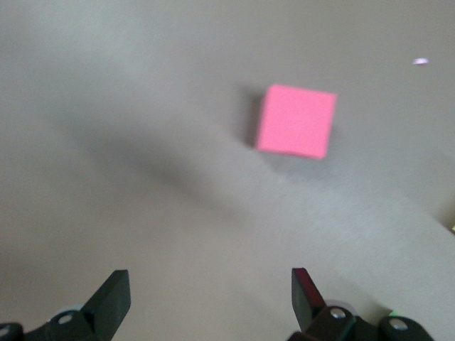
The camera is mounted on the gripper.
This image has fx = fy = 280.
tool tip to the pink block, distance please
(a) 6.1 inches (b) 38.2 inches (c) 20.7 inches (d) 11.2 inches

a

